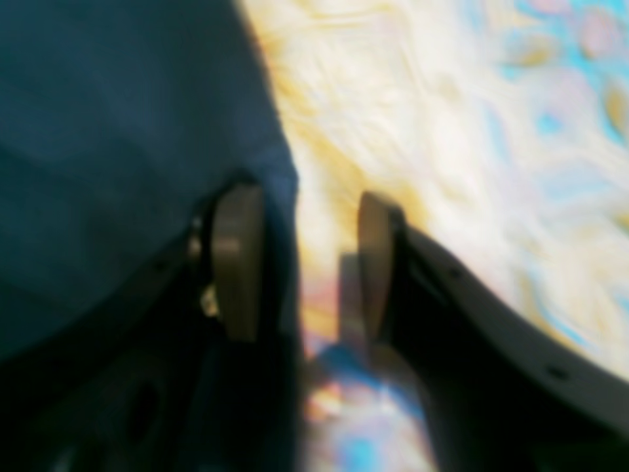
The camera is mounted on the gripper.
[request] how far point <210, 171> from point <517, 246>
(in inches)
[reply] 3.9
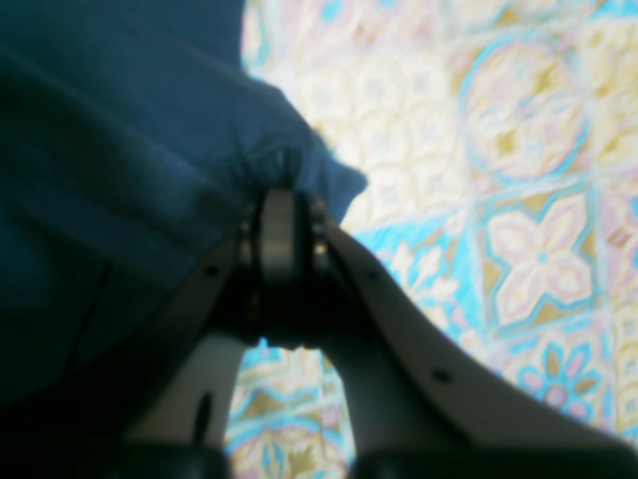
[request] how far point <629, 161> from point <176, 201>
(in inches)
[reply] 10.8
